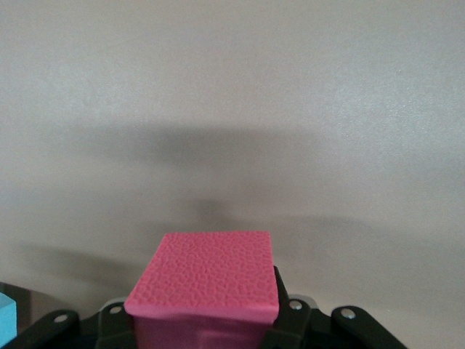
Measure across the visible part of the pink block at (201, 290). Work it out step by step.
Physical size ≈ 5.8 cm
Edges: (133, 290), (277, 290)
Apparent size = 277 − 133 = 144 px
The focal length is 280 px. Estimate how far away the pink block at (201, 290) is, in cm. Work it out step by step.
Depth = focal length × physical size / apparent size = 280 × 5.8 / 144 = 11.3 cm
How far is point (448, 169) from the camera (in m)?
0.208
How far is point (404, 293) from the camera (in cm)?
22.8
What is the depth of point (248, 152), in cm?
23.4
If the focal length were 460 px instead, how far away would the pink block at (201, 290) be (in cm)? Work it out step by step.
Depth = focal length × physical size / apparent size = 460 × 5.8 / 144 = 18.5 cm
